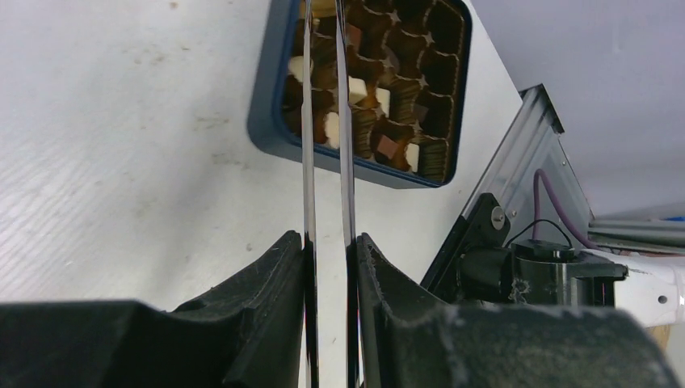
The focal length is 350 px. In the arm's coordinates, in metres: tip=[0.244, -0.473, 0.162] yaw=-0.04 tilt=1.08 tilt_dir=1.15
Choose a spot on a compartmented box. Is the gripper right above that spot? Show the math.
Compartmented box: at (407, 40)
Where the gripper would land: (228, 230)
Offset right in the image ≈ 0.146 m
Offset up in the image ≈ 0.177 m
Image right, in the arm's axes = (cos(yaw), sin(yaw)) = (cos(-0.04), sin(-0.04)) = (0.999, -0.040)
Image up, in the arm's axes = (-sin(yaw), cos(yaw)) = (0.040, 0.999)
Move = offset right · image right + offset up · image up = 0.146 · (0.999, -0.040) + 0.177 · (0.040, 0.999) = (0.153, 0.171) m
Target = tip + move = (0.244, -0.473) + (0.153, 0.171) = (0.397, -0.302) m
Distance to move = √(0.153² + 0.171²) = 0.229 m
Lined up (within 0.02 m)? 0.229 ≥ 0.02, so no
